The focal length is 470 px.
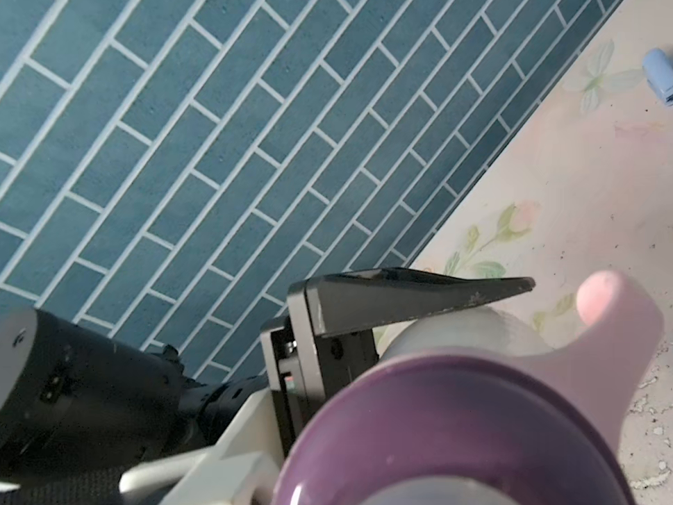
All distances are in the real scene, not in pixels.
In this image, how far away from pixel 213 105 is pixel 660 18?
1.787 feet

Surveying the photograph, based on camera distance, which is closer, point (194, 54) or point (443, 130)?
point (194, 54)

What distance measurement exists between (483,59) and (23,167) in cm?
53.5

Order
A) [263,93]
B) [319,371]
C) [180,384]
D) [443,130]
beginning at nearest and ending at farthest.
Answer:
[319,371], [180,384], [263,93], [443,130]

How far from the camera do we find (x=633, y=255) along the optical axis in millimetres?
416

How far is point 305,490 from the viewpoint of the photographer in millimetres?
76

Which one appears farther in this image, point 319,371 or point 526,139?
point 526,139

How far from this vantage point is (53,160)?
21.89 inches

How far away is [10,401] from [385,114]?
51.3 cm

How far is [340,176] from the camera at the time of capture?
0.64 meters

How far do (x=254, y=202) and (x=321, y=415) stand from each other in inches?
22.10

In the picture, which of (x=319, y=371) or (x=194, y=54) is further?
(x=194, y=54)

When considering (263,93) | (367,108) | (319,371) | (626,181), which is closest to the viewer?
(319,371)

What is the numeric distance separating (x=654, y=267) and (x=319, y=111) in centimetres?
41.6

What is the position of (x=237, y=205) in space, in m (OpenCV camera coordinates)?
(-0.114, -0.053, 0.626)

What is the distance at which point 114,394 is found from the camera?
0.697 ft

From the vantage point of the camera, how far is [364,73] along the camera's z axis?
59.0 cm

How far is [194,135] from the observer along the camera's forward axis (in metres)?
0.58

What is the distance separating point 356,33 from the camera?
567 millimetres

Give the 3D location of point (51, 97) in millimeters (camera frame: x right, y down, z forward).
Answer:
(-264, -139, 529)

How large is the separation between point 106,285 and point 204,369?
0.17 meters

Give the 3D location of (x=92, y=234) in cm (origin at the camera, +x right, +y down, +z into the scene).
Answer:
(-26.3, -1.8, 60.0)

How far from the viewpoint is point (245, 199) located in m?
0.62
